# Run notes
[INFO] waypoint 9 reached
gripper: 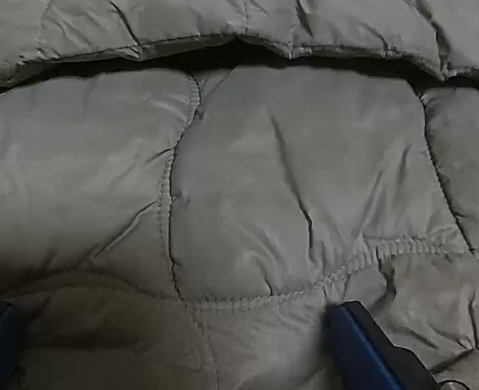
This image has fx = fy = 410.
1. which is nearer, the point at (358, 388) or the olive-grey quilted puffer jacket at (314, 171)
The point at (358, 388).
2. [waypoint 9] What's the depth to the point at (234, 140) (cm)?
13.2 centimeters.
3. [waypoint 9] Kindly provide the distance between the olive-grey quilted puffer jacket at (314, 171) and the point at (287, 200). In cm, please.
1.4 centimeters.
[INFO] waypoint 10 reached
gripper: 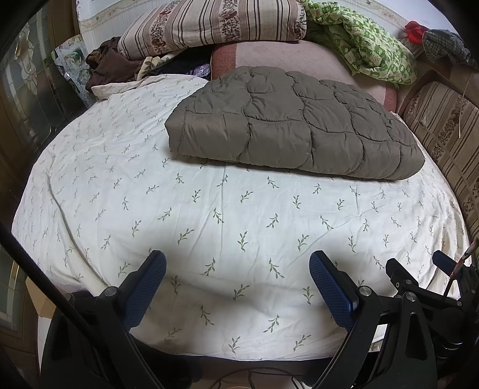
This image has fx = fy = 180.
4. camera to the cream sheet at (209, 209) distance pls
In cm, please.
26.5 centimeters.
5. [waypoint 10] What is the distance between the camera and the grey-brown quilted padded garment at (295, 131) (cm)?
25.3 centimeters.
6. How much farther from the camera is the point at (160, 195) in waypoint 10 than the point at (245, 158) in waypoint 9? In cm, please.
15.0 centimeters.
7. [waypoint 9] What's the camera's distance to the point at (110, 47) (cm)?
13.3 centimeters.
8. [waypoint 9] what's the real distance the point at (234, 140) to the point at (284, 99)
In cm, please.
2.8 centimeters.
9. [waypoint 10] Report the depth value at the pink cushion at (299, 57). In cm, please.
49.4 centimeters.
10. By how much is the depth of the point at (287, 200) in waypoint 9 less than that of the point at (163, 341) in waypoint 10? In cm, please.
4.2 centimeters.
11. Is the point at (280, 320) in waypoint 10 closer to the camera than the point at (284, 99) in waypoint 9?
No.
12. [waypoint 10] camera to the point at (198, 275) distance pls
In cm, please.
20.4 centimeters.
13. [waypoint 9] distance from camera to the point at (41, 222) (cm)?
11.1 centimeters.
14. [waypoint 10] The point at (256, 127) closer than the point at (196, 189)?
Yes.
